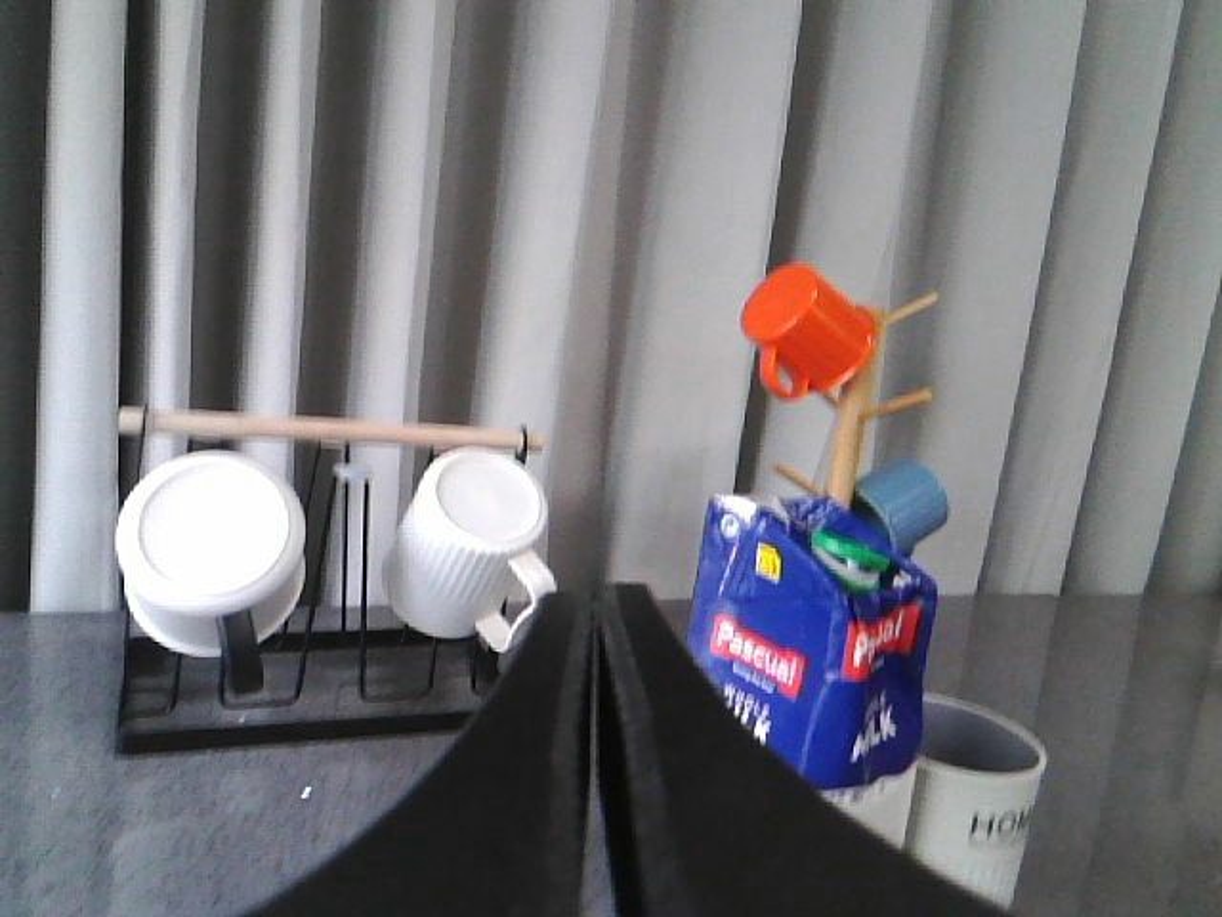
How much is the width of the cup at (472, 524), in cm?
9 centimetres
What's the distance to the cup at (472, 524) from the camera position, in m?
0.52 metres
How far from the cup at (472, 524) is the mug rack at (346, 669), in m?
0.17 metres
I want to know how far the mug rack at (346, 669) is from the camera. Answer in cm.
61 centimetres
